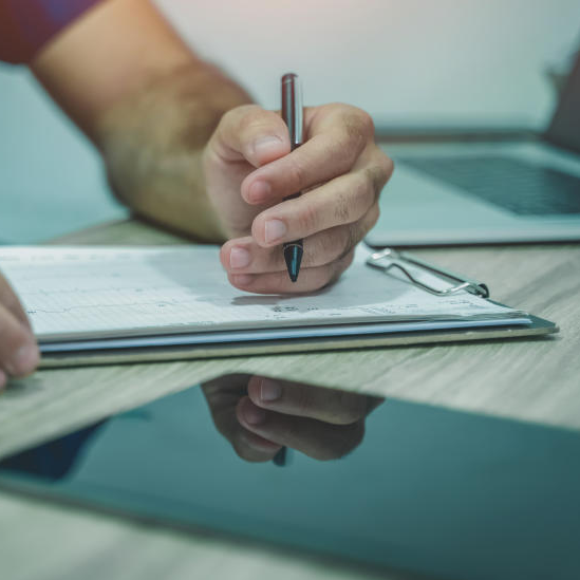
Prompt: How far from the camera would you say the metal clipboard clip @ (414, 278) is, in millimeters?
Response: Roughly 714 mm.

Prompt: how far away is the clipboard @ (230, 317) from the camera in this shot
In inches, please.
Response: Roughly 25.0 in.

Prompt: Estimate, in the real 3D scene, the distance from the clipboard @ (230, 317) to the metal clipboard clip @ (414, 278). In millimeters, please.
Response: Roughly 129 mm.

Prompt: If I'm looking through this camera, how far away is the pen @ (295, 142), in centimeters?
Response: Roughly 71.6 cm.

